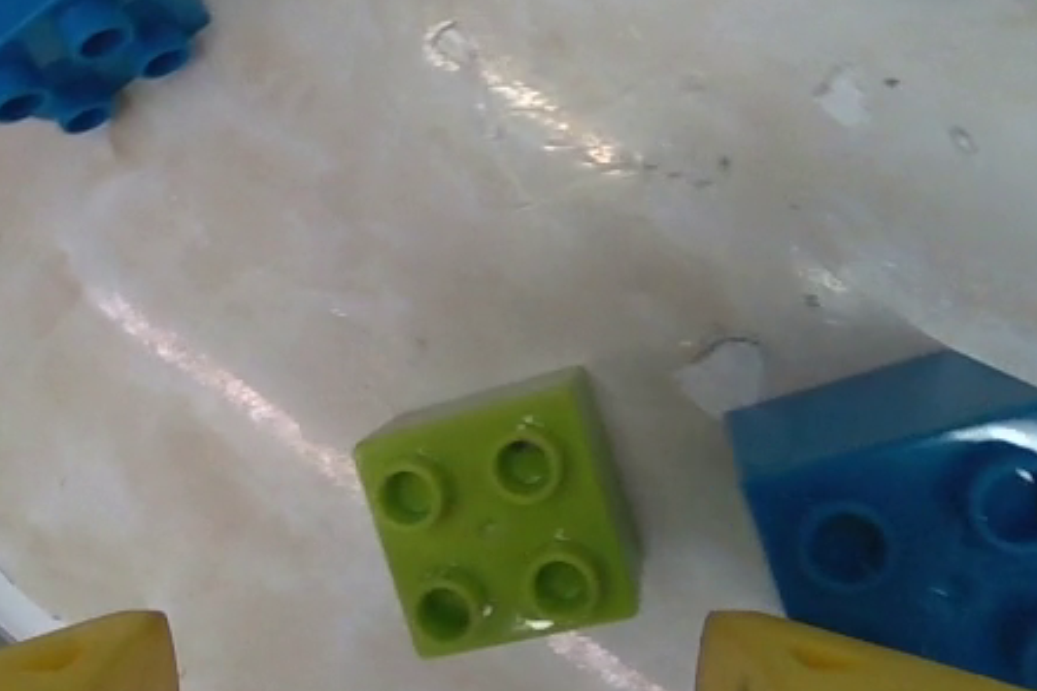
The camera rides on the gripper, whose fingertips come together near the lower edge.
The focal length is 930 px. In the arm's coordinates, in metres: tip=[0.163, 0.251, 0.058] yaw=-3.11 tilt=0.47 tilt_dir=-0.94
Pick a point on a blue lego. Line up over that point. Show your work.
Blue lego: at (950, 520)
Spot straight below the gripper: (499, 560)
Error right in the image ≈ 0.051 m
Error up in the image ≈ 0.012 m
Image right, in the arm's axes = (cos(yaw), sin(yaw)) = (cos(-3.11), sin(-3.11)) = (-1.000, -0.032)
Image up, in the arm's axes = (-sin(yaw), cos(yaw)) = (0.032, -1.000)
Move = error right × image right + error up × image up = 0.051 × (-1.000, -0.032) + 0.012 × (0.032, -1.000) = (-0.051, -0.014) m
Target = tip + move = (0.163, 0.251) + (-0.051, -0.014) = (0.112, 0.237) m
Distance to move = √((-0.051)² + (-0.014)²) = 0.053 m
Lined up before the move (within 0.02 m)? 0.053 ≥ 0.02, so no
